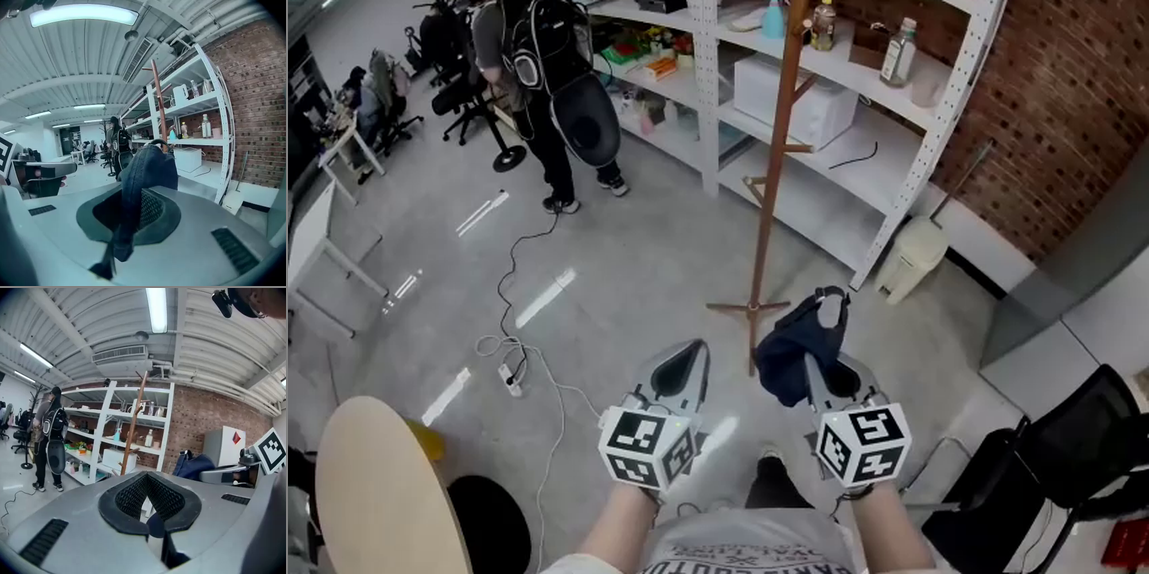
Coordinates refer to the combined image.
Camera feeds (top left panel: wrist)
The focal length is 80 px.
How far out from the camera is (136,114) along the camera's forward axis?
278.8cm

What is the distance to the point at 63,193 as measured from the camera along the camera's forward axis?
1.353 metres

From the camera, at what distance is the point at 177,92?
37.47 inches

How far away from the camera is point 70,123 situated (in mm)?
3996

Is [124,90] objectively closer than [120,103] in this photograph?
Yes

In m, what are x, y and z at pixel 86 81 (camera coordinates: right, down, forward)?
(-1.387, -1.582, 1.563)

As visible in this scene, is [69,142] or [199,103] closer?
[199,103]

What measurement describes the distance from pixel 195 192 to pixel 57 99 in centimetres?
470.0

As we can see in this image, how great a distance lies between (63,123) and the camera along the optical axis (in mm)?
3811

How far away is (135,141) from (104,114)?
12.489ft

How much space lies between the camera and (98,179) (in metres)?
2.204

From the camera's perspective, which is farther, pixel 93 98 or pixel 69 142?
pixel 69 142

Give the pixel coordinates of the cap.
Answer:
[145, 168]

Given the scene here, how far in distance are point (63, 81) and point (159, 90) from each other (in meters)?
2.393

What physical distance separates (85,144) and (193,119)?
5003 millimetres

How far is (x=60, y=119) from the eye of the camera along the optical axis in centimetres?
367.6

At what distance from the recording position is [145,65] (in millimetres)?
1371

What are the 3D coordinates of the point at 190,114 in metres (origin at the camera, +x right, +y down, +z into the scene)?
(0.885, -0.508, 1.425)
